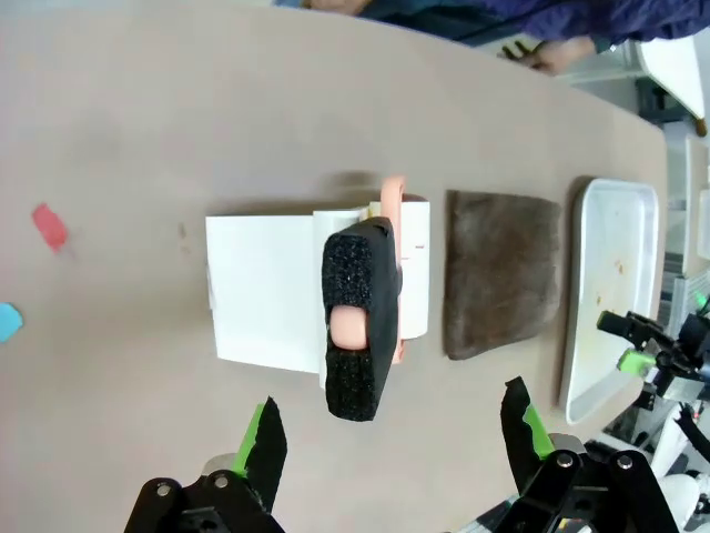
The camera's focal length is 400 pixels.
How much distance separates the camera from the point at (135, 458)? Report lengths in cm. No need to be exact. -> 26 cm
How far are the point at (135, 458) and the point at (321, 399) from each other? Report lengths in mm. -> 164 mm
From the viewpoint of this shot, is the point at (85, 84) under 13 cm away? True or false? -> false
